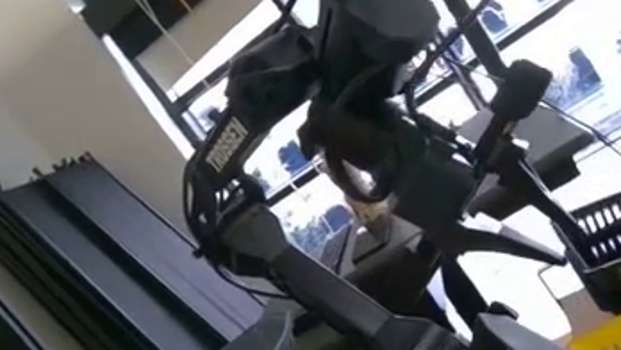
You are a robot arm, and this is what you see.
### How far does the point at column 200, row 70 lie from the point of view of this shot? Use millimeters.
Roughly 3465 millimeters from the viewpoint.

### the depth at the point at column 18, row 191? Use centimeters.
Its depth is about 276.0 centimeters.

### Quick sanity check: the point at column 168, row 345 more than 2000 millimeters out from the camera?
yes

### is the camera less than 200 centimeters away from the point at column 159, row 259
no

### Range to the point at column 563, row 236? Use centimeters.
Approximately 44.9 centimeters.

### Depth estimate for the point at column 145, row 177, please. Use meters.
That's 3.417 meters.

